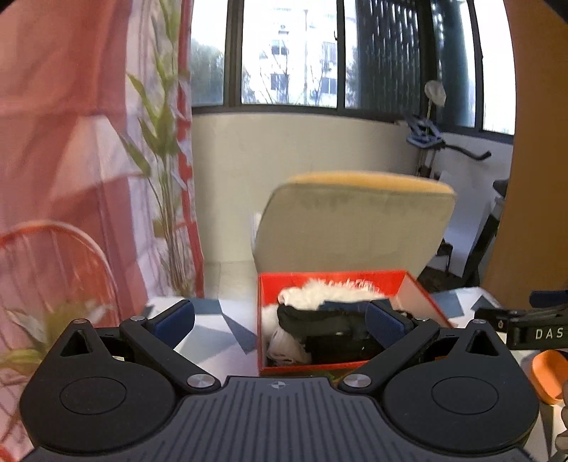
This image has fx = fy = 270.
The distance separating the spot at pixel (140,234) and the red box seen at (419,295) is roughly 23.8 in.
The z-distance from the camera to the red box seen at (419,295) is 17.6 in.
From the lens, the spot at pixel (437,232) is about 20.8 in away.
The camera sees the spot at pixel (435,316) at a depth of 15.2 in.
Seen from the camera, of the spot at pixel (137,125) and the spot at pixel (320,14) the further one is the spot at pixel (320,14).
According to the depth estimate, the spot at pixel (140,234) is 21.7 in from the camera.
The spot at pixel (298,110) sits 62.5 in from the camera.
